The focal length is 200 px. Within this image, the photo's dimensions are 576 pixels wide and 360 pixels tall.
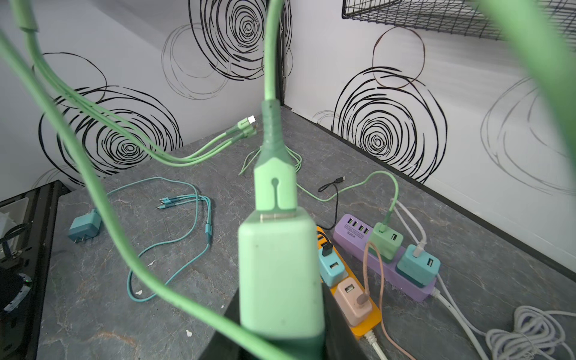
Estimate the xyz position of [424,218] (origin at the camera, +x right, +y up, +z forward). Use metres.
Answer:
(0.288, -0.076, 0.406)

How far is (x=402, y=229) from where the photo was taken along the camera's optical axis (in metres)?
0.391

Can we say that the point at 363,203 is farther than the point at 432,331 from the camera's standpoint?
Yes

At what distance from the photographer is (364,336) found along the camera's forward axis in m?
0.281

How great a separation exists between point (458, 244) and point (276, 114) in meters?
0.456

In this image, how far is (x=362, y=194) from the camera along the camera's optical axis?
45.7 centimetres

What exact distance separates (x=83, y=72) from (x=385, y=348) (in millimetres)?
790

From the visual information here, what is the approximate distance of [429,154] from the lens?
462 millimetres

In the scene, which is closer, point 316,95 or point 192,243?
point 192,243

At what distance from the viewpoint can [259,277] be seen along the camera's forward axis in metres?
0.060

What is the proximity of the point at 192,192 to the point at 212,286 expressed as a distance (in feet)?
0.751

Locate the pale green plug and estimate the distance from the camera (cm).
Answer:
[280, 274], 6.0 cm

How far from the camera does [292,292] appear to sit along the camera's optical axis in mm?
60

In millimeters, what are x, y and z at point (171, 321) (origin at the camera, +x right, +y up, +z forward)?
(-169, -206, 308)

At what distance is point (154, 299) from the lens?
33.1 cm

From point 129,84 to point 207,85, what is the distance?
20.8 cm

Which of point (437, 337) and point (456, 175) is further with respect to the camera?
point (456, 175)

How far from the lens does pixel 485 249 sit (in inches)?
13.99
